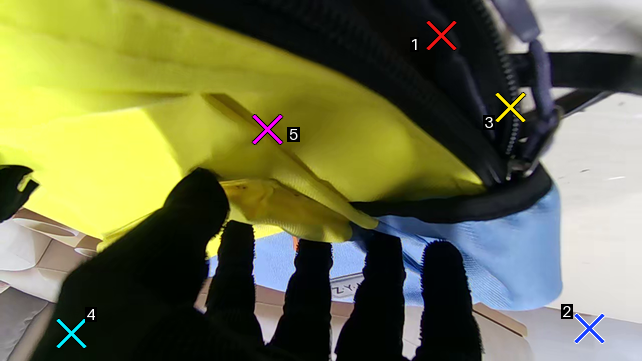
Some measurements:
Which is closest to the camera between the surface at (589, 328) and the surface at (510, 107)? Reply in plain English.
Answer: In this photo, of the surface at (589, 328) and the surface at (510, 107), the one closer to the camera is the surface at (510, 107).
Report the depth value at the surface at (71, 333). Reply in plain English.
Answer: The z-distance from the camera to the surface at (71, 333) is 45 millimetres.
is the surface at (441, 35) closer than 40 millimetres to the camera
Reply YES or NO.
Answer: NO
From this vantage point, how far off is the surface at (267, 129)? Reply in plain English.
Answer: Seen from the camera, the surface at (267, 129) lies at a depth of 90 millimetres.
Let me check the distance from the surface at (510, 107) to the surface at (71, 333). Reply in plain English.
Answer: The actual distance between the surface at (510, 107) and the surface at (71, 333) is close to 115 millimetres.
